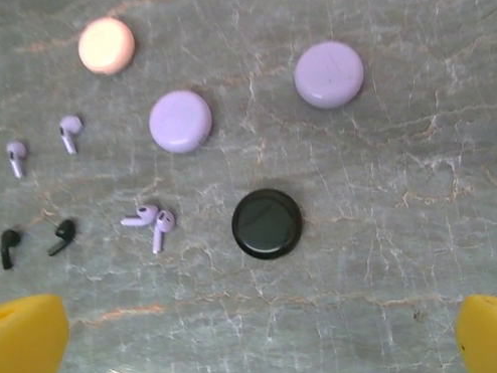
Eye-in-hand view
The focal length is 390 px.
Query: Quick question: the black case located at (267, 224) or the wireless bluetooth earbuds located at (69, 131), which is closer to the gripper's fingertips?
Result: black case
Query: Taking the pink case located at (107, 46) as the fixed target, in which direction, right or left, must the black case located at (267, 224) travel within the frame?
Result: left
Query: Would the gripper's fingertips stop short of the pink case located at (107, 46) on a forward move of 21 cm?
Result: Yes
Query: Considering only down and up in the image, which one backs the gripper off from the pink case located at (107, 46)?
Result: down
